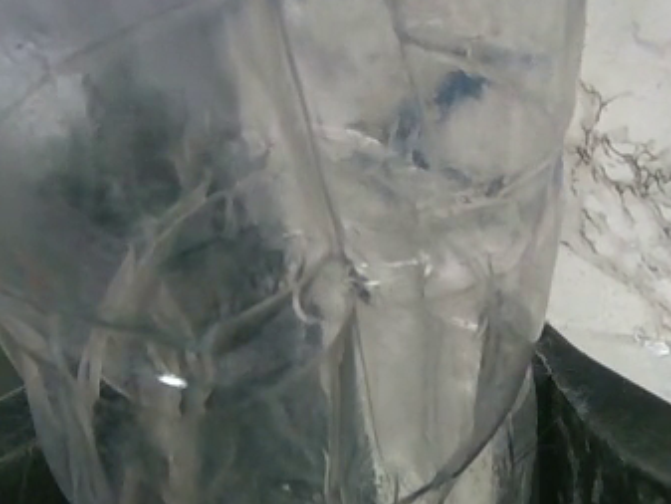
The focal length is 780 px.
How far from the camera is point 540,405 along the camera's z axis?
3.89 inches

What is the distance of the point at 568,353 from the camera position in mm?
106

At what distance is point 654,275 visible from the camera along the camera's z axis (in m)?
0.384

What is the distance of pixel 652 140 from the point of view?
16.60 inches

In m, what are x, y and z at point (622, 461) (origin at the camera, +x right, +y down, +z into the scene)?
(0.026, 0.019, 0.070)

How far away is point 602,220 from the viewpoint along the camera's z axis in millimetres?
413

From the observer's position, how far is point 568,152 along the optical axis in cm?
44.5

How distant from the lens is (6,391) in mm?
572

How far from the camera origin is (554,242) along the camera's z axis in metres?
0.420

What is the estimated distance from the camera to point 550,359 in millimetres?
105
